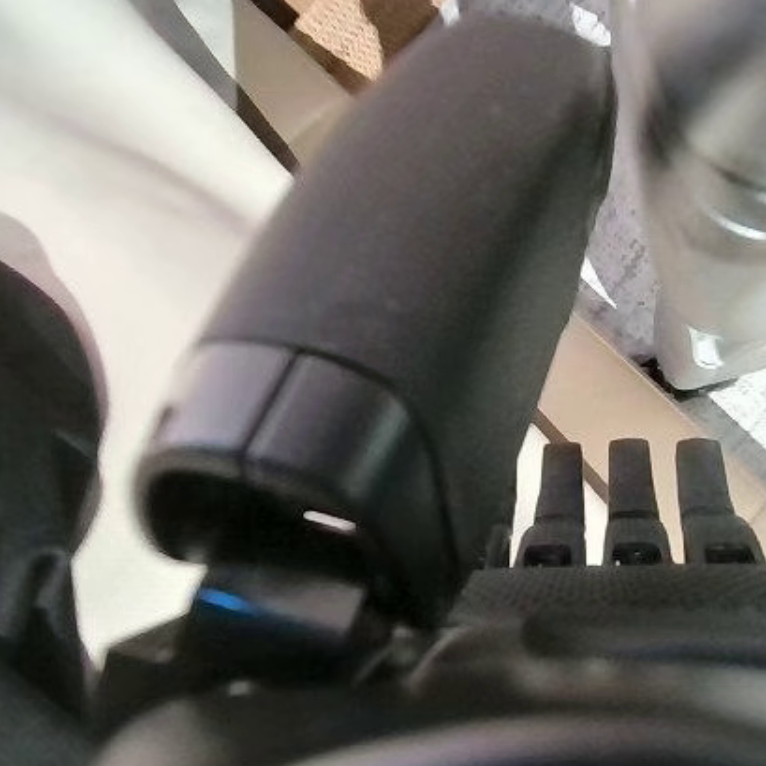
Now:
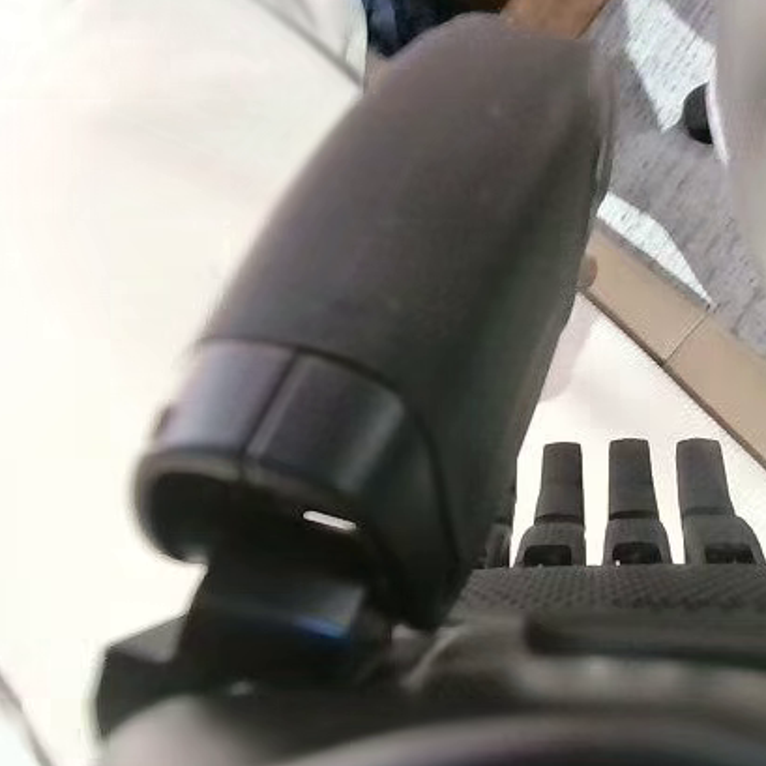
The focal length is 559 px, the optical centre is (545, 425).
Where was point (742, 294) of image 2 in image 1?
[613, 272]
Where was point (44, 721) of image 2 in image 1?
out of view
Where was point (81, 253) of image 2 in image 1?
out of view
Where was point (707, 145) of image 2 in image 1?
hidden
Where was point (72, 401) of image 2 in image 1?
out of view
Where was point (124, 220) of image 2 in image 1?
out of view
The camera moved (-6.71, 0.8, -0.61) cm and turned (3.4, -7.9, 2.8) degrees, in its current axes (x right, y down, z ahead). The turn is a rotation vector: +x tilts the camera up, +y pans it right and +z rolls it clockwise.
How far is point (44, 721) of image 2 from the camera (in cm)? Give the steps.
In image 1: out of view, so can't triangulate
Estimated depth ≈ 33.9 cm
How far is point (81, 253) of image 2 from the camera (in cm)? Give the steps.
In image 1: out of view, so can't triangulate
Estimated depth ≈ 37.5 cm
